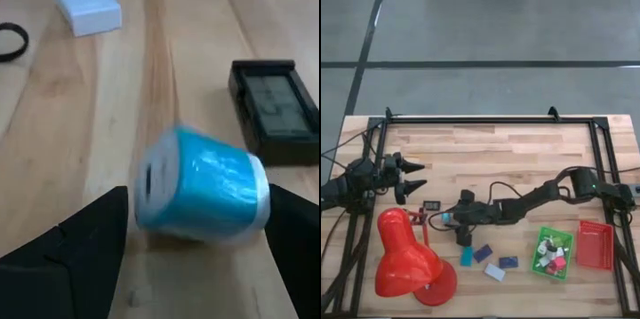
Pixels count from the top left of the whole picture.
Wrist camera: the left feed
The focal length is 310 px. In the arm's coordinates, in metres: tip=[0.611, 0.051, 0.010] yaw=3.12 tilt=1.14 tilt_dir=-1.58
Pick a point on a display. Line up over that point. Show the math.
Display: pixel (279, 109)
Going straight down, the gripper lands at: (203, 202)
Offset right in the picture ≈ 0.039 m
Offset up in the picture ≈ 0.051 m
Picture right, in the arm's axes = (cos(yaw), sin(yaw)) = (cos(3.12), sin(3.12)) = (-1.000, 0.022)
Picture up, in the arm's axes = (-sin(yaw), cos(yaw)) = (-0.022, -1.000)
Move = offset right × picture right + offset up × picture up = 0.039 × (-1.000, 0.022) + 0.051 × (-0.022, -1.000) = (-0.040, -0.050) m
Target = tip + move = (0.611, 0.051) + (-0.040, -0.050) = (0.571, 0.001) m
Length of the move = √((-0.040)² + (-0.050)²) = 0.064 m
Lined up to begin with (within 0.02 m)? 0.064 ≥ 0.02, so no
